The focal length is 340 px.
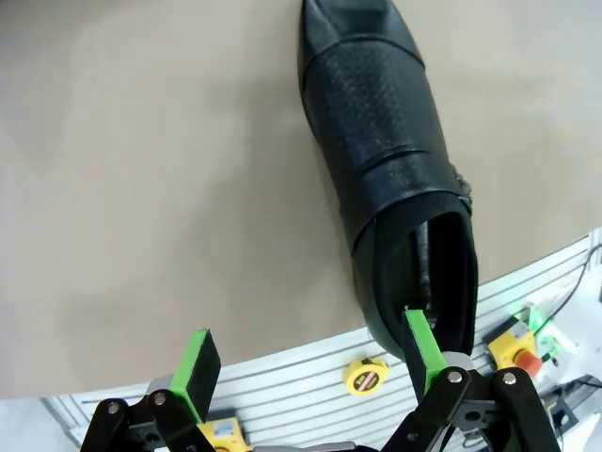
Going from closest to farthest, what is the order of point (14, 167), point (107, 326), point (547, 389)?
point (14, 167) < point (107, 326) < point (547, 389)

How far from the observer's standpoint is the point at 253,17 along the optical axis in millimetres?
197

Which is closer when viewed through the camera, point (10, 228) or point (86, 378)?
point (10, 228)

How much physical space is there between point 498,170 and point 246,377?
0.402 meters

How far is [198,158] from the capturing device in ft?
0.723

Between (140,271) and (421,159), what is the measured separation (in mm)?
206

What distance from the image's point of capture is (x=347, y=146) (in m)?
0.177

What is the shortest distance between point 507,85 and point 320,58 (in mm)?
180

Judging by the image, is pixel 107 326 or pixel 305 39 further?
pixel 107 326

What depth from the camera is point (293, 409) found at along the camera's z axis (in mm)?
481

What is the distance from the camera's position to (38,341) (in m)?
0.237

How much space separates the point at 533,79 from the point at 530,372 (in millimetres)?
424

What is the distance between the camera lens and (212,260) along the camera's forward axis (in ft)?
0.797

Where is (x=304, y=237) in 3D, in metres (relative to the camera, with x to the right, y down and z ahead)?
(0.003, 0.004, 0.250)

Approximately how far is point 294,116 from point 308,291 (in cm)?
13.1

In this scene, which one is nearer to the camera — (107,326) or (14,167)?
(14,167)

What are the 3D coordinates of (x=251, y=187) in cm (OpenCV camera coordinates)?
(-3.4, -3.0, 23.2)

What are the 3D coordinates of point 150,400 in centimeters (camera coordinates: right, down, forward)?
(-4.8, 5.4, 9.3)

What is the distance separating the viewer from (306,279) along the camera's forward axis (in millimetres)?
260

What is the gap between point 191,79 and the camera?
20.4 centimetres

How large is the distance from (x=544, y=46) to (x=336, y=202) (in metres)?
0.260

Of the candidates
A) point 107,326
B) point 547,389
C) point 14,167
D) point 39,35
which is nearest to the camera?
point 39,35

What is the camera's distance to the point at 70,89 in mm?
188
